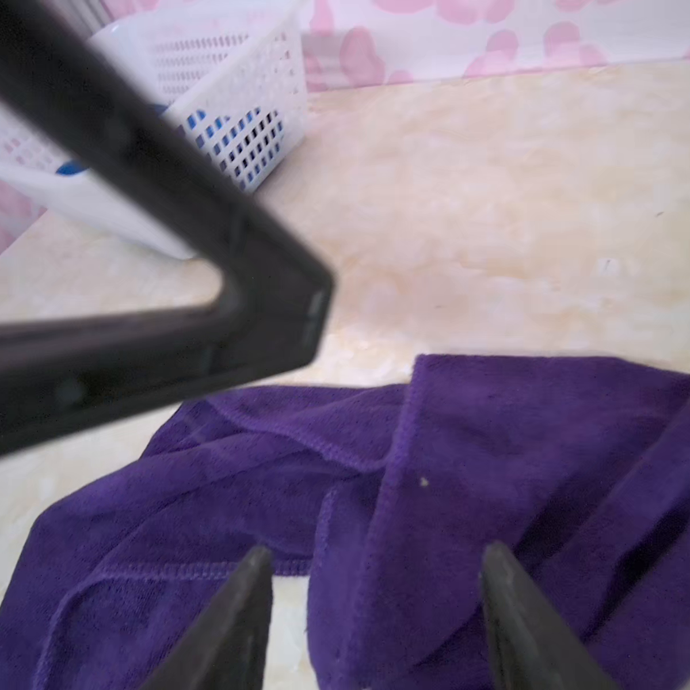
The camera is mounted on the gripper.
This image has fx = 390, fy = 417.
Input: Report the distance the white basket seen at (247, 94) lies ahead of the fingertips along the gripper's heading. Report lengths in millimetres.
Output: 305
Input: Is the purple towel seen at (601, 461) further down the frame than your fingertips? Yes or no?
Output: no
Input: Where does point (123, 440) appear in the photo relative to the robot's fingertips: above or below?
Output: above
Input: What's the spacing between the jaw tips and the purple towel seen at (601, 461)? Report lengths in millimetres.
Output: 90
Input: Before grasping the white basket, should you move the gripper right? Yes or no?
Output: no
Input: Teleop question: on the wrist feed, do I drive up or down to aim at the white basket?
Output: up
